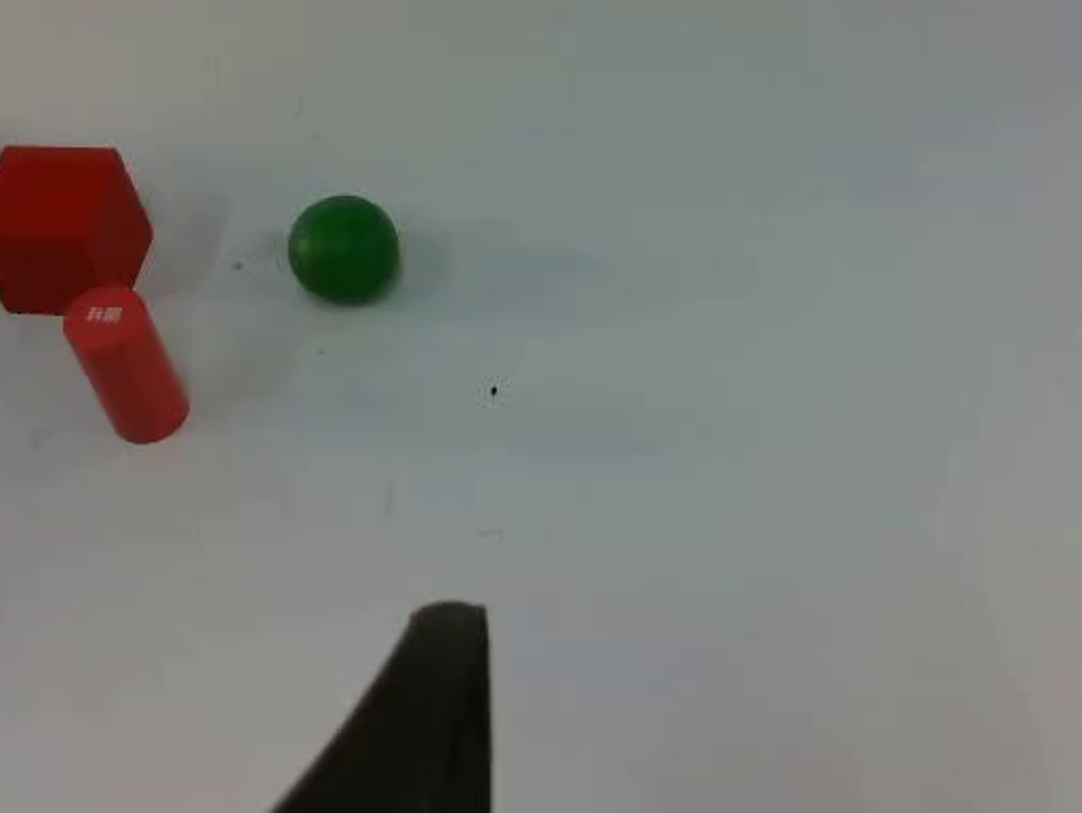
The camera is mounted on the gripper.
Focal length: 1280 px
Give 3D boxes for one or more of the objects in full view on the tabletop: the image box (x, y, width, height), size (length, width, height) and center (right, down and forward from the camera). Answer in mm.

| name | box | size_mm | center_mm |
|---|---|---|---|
| red cylinder | [63, 286, 126, 158] | [27, 25, 60] | [-148, -12, 467] |
| green ball | [288, 194, 112, 109] | [41, 30, 39] | [-77, -57, 510] |

